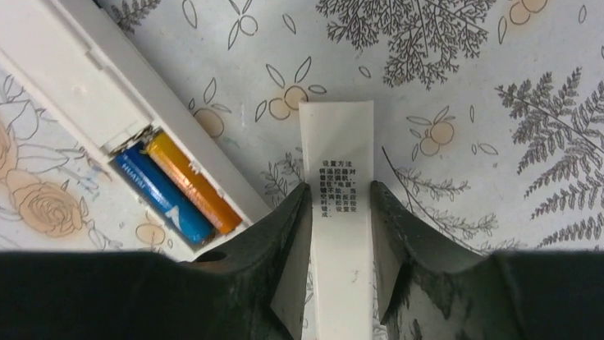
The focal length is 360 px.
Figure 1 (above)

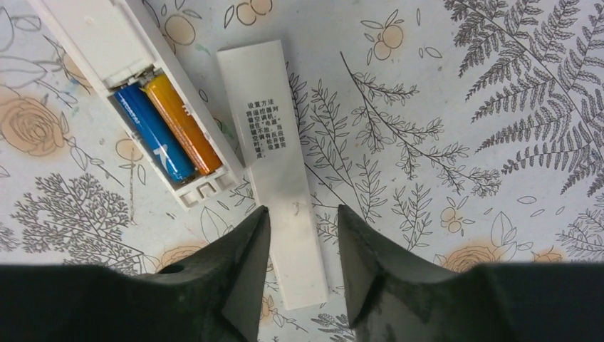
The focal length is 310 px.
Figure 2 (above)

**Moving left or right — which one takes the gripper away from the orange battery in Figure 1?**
right

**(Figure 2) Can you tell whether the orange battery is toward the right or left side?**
left

